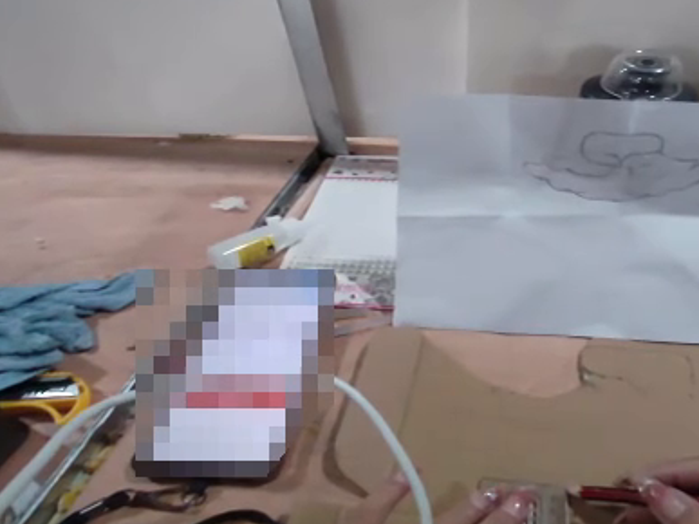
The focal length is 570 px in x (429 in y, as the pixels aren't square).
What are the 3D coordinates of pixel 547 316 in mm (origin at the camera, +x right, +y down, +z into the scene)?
(133, 48, 380)

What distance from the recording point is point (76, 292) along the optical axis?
471 mm

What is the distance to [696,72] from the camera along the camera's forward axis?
1.297 feet

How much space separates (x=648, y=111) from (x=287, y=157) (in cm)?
37.2

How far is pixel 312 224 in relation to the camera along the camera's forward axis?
50.0 cm

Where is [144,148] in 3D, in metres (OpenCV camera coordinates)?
(-0.225, -0.169, 0.654)

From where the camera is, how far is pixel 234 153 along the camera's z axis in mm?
613

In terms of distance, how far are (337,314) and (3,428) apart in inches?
8.27

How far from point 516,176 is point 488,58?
171mm

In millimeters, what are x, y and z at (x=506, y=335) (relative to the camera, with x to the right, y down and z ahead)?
(107, 64, 389)

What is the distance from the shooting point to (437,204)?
0.372 meters

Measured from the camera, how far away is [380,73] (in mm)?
486

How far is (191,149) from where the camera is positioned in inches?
24.92

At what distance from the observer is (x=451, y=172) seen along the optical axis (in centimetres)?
36.0

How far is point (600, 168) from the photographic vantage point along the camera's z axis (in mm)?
340
